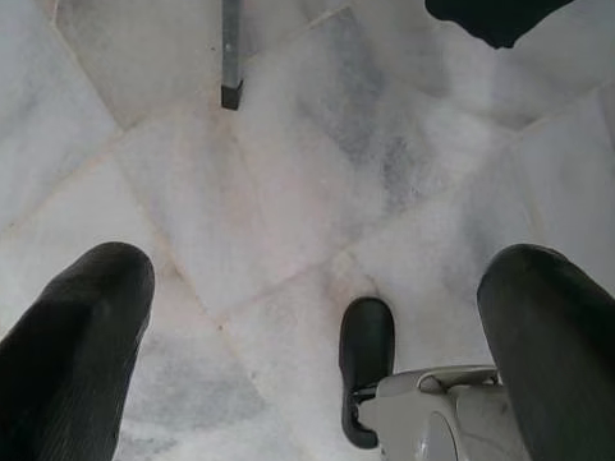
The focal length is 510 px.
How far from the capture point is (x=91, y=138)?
644 mm

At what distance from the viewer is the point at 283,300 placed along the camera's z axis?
654 mm

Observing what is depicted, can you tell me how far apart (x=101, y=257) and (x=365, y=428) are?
1.871 ft

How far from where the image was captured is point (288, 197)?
653mm

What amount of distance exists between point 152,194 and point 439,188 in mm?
364

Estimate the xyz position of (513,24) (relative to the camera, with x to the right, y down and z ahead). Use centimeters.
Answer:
(17.1, -17.2, 44.5)

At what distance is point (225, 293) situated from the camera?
65.1 centimetres

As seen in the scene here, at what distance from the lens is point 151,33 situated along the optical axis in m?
0.643

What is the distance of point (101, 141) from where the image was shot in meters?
0.644

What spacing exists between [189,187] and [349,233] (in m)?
0.212

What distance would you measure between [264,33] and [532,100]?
34.6 cm

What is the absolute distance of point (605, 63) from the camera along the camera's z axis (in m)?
0.668

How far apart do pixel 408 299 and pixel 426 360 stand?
0.083 metres

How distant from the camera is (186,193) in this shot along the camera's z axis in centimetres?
64.9

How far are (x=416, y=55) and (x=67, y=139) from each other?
0.454 m

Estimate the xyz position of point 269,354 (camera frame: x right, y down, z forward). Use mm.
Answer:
(-51, 161, 653)

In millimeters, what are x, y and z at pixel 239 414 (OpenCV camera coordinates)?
(-89, 241, 652)

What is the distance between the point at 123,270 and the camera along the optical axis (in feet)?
0.293
